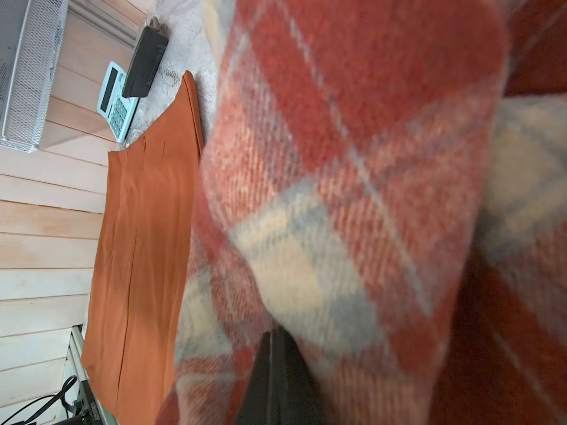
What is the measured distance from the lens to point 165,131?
1.150ft

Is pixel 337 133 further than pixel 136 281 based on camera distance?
No

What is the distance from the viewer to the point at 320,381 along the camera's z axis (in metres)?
0.07

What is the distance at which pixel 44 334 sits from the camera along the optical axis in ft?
1.81

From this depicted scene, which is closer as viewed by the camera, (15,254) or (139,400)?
(139,400)

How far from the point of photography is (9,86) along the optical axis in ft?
1.48

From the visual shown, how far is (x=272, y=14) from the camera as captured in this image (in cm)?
6.2

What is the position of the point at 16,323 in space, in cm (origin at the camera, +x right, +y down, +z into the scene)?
(-58.4, 22.7, 51.6)

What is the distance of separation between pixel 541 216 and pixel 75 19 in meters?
0.82

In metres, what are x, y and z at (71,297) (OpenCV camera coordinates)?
(-0.517, 0.194, 0.578)

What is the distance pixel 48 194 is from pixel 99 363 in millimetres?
367

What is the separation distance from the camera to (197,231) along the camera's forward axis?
4.08 inches

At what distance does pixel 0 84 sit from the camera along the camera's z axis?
44.4cm

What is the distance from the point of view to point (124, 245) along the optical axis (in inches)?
16.70

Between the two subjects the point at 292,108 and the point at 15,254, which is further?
the point at 15,254

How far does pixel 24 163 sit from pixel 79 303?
326 millimetres

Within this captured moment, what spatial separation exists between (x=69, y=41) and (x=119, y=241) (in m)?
0.45

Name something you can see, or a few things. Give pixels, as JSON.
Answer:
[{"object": "close plaid skirt", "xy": [320, 185]}]
